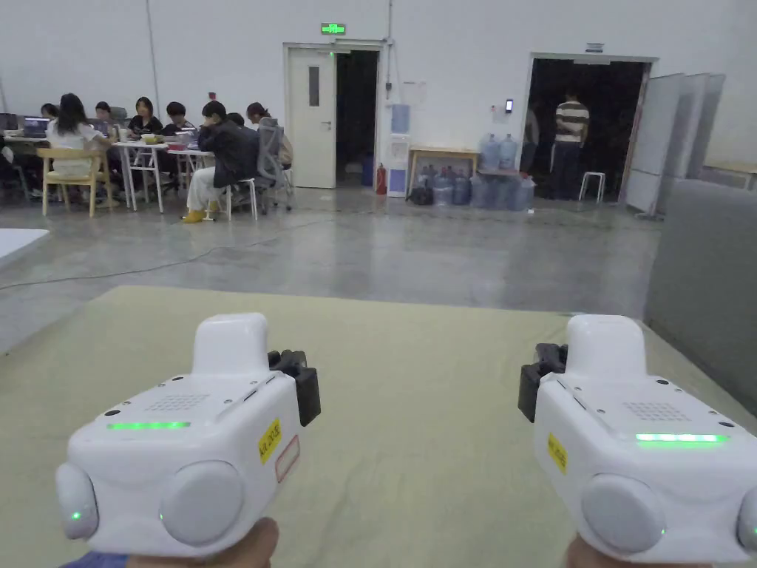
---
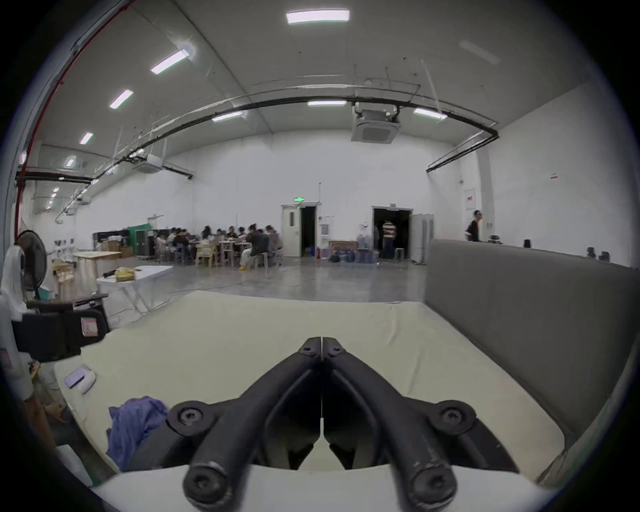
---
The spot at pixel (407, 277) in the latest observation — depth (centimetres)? about 450 cm
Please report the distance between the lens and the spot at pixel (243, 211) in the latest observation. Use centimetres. about 720 cm
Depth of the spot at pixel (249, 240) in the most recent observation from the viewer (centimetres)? about 479 cm
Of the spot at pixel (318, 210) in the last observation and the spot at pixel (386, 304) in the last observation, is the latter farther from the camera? no
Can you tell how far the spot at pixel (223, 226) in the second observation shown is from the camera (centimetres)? about 733 cm
